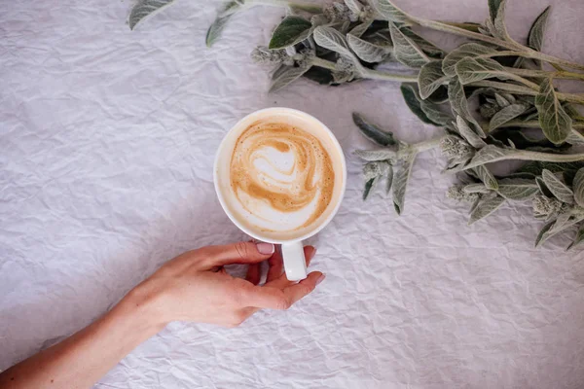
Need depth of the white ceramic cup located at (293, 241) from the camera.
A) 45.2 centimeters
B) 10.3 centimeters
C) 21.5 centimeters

A

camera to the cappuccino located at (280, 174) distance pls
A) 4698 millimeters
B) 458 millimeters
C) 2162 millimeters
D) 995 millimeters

B

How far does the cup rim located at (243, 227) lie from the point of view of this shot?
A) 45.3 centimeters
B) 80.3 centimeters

A

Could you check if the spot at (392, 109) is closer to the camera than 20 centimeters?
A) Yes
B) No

B

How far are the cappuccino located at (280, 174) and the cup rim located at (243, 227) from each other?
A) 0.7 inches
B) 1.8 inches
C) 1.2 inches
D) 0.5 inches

B

